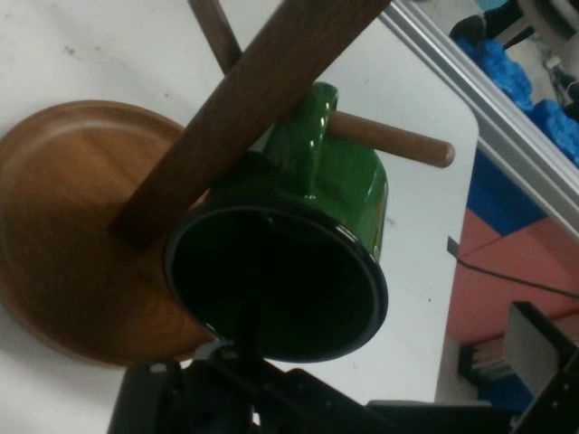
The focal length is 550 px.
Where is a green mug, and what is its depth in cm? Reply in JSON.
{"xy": [276, 255], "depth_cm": 28.6}
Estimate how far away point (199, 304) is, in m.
0.251
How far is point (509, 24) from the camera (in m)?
1.421
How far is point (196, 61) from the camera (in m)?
0.408
